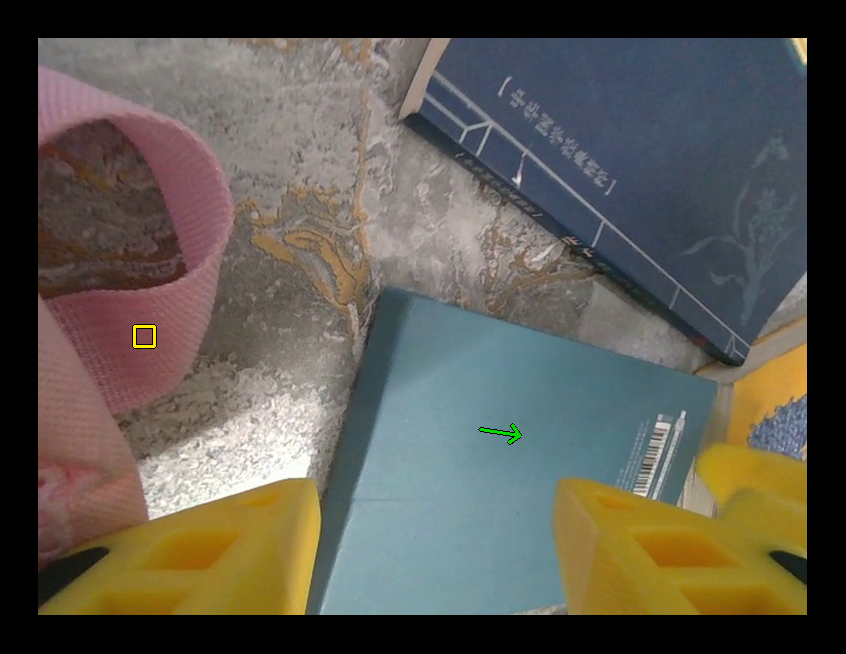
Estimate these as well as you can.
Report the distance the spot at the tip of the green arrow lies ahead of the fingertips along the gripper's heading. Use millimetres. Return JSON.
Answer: {"estimate_mm": 40}
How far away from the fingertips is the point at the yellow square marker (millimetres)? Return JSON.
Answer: {"estimate_mm": 62}
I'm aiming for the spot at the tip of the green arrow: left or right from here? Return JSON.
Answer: {"estimate": "right"}
